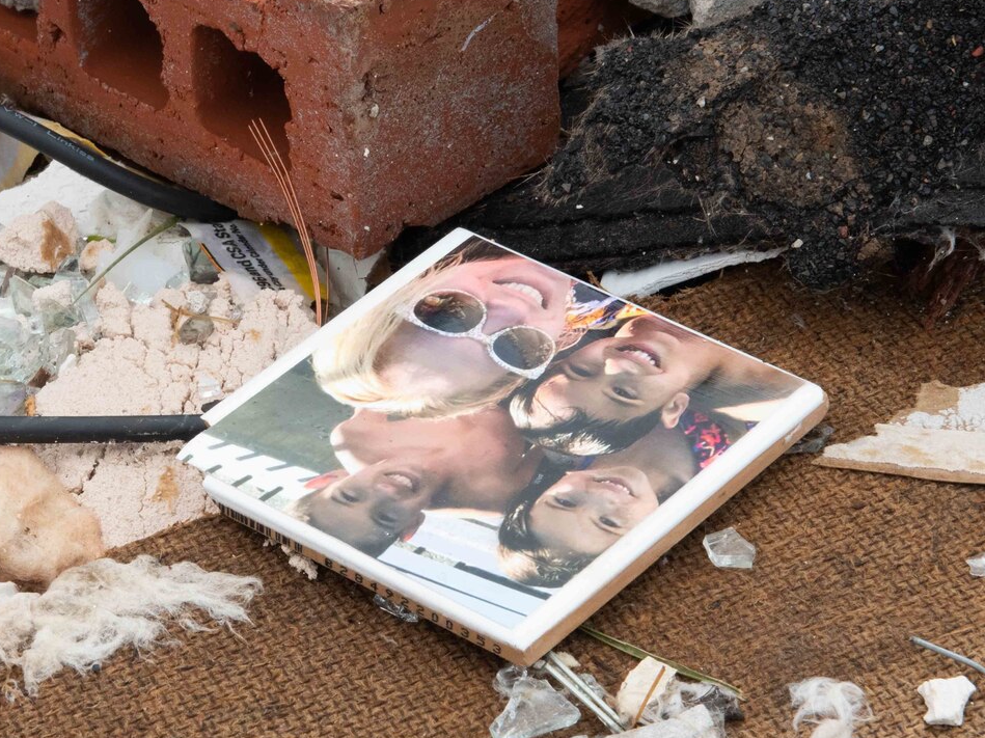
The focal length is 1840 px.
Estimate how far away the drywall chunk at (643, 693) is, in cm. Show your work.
Endpoints: (664, 663), (622, 720)
Physical size ≈ 8.2 cm
Apparent size = sqrt((664 - 622)^2 + (720 - 663)^2) = 71 px
Depth = focal length * physical size / apparent size = 1840 * 8.2 / 71 = 212.5 cm
